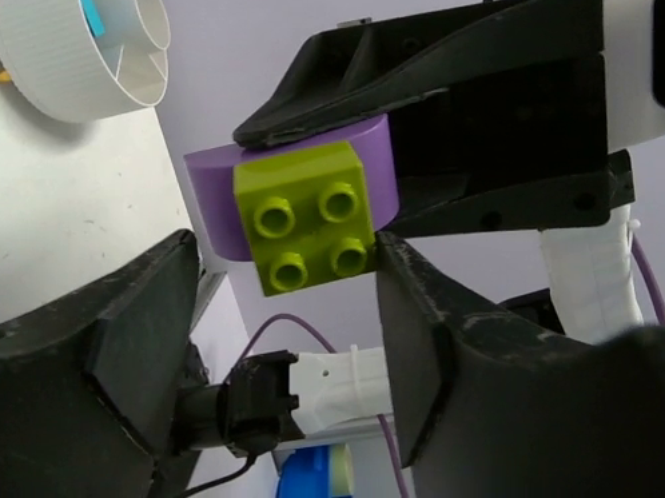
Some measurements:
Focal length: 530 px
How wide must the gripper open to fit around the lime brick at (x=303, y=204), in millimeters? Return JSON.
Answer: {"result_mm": 31}
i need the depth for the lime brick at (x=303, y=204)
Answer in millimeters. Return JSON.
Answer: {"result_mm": 128}
